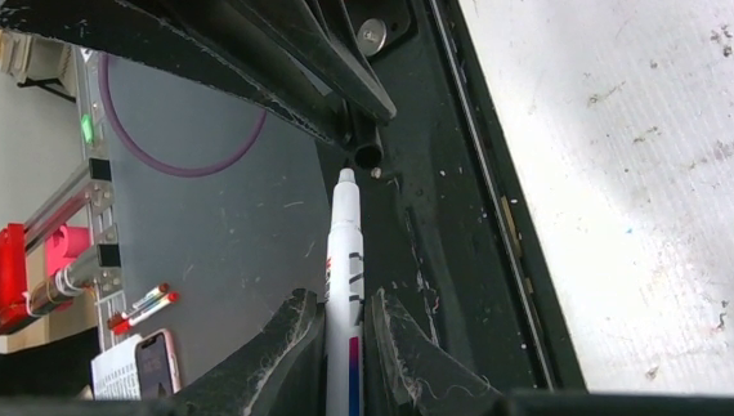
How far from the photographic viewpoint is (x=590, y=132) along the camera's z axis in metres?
0.33

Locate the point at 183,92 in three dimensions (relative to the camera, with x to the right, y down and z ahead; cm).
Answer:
(-20.9, -13.1, 63.7)

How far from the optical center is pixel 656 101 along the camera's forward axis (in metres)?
0.31

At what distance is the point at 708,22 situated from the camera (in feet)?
0.97

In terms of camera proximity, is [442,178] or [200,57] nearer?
[200,57]

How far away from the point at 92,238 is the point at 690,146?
72.5 cm

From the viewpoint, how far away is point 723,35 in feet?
0.96

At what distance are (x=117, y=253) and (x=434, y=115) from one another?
1.625 ft

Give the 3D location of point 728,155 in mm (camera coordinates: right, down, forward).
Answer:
(183, -27, 286)

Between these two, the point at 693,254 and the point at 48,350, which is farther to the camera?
the point at 48,350

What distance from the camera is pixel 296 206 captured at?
495 millimetres

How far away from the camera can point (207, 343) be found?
566 mm

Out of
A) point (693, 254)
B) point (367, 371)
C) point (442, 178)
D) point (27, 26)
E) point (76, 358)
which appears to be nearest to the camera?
point (367, 371)

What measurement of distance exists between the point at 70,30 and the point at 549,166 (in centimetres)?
27.9

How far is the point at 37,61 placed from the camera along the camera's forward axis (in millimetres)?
2296

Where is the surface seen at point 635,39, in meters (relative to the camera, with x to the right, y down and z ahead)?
(0.151, -0.095, 0.321)

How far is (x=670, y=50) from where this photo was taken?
1.011ft

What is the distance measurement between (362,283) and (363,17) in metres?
0.35

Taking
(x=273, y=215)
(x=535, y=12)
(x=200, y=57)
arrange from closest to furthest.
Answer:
(x=200, y=57) < (x=535, y=12) < (x=273, y=215)

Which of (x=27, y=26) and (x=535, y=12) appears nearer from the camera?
(x=27, y=26)

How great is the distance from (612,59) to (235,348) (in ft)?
1.34

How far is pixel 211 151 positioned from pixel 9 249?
0.51 metres

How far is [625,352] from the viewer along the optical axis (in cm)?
30.8
